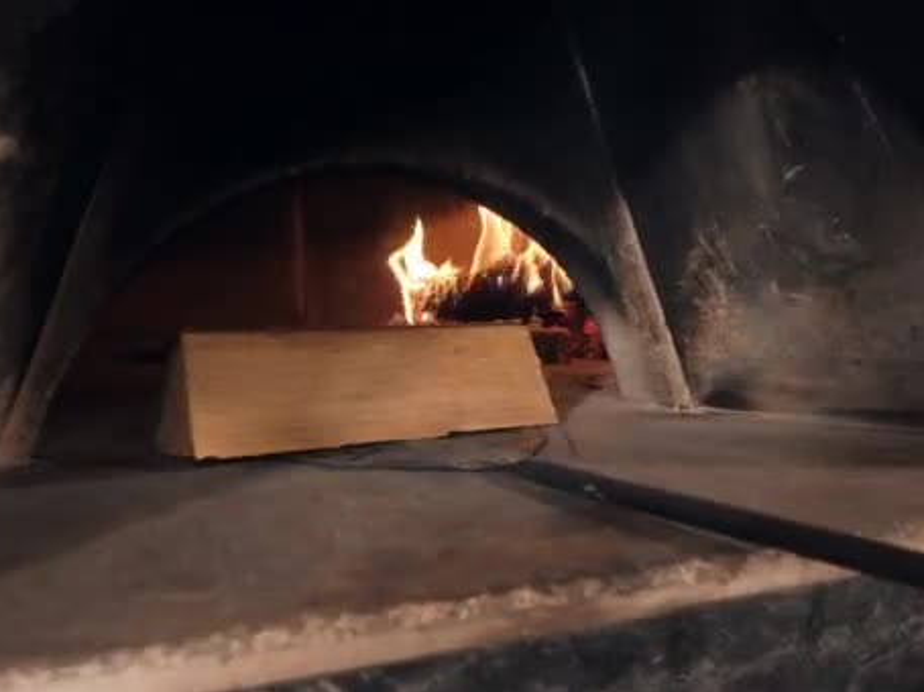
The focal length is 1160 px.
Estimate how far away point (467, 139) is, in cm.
109.5
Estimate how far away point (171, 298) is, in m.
1.440
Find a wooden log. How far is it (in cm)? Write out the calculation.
Position in the image: (344, 387)
Endpoints: (165, 399), (540, 375)
Size in pixels = √((540 - 165)² + (399 - 375)²) = 376 px
Real size ≈ 31.0 cm
Distance = focal length · real size / size in pixels = 1160 · 31.0 / 376 = 95.6 cm
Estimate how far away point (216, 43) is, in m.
0.969
